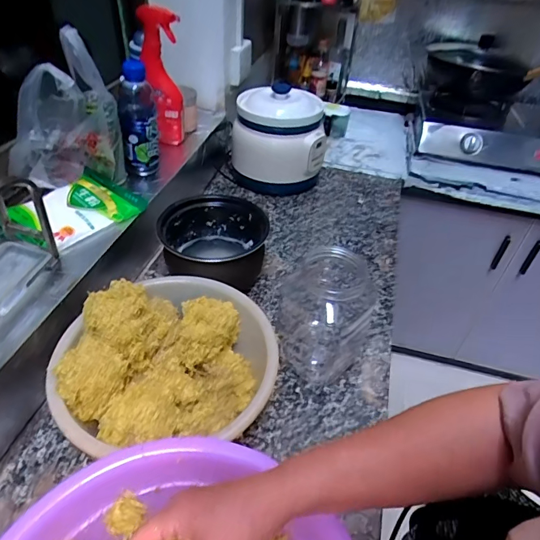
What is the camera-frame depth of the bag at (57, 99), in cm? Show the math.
Edges: (67, 24), (66, 185)
Physical span parallel to the image plane ≈ 27.4 cm
Span in the image = √((67 − 66)² + (185 − 24)²) = 161 px
Focal length ≈ 410 px
Depth = focal length × physical span ÷ span in the image = 410 × 27.4 ÷ 161 = 69.8 cm
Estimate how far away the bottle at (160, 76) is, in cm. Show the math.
Edges: (156, 5), (172, 145)
Physical span parallel to the image plane ≈ 29.7 cm
Span in the image = √((172 − 156)² + (145 − 5)²) = 141 px
Depth = focal length × physical span ÷ span in the image = 410 × 29.7 ÷ 141 = 86.4 cm
